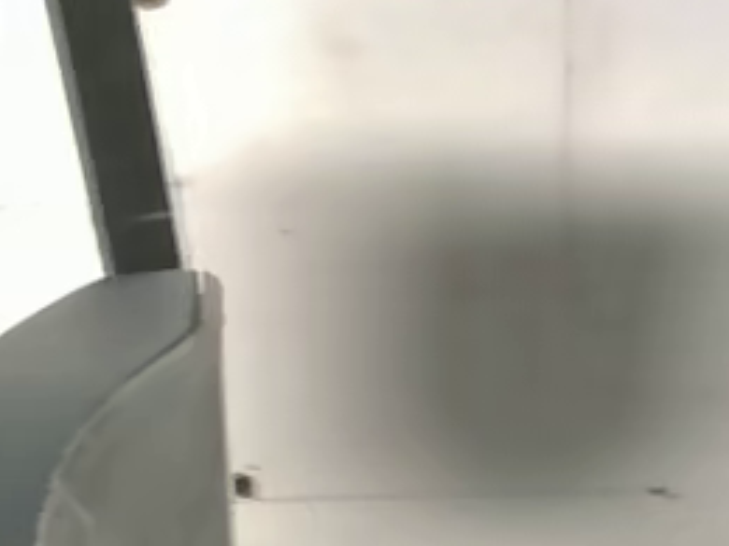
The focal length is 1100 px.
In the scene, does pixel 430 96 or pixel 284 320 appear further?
pixel 284 320

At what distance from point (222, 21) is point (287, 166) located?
0.036m

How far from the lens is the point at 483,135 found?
0.256 metres

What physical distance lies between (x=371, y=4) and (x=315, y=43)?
1.4 centimetres

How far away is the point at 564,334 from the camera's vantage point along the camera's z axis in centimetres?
27.8

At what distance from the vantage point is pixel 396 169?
0.850ft

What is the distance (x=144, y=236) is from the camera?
0.266 metres

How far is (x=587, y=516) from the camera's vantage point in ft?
0.995

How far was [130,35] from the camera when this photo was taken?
0.245m

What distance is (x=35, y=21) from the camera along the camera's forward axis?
0.796 feet

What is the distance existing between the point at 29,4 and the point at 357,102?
0.249ft

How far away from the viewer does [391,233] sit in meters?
0.266

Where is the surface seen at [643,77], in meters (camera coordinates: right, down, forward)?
(0.059, -0.041, 0.250)

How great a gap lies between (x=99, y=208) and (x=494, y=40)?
0.098 meters

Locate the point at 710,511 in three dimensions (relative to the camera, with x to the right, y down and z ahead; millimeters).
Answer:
(92, 64, 302)

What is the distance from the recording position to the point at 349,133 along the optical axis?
0.255 metres

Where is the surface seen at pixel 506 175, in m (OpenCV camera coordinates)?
(0.031, -0.022, 0.260)

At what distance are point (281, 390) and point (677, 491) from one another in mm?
108

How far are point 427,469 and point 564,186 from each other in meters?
0.085
